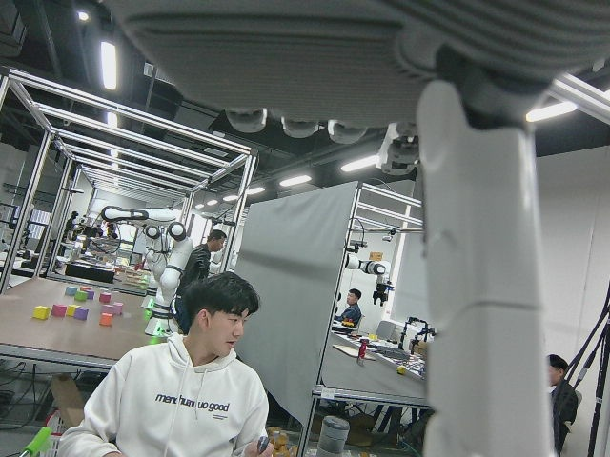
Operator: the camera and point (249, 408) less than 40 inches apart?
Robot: no
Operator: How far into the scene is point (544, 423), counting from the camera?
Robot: 5.2 inches
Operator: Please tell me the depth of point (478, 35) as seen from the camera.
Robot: 3.4 inches
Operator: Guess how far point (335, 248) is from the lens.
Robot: 103.1 inches
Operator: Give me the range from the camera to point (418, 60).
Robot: 3.9 inches
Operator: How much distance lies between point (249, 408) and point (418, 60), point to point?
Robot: 59.2 inches
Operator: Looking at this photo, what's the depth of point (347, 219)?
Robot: 101.6 inches
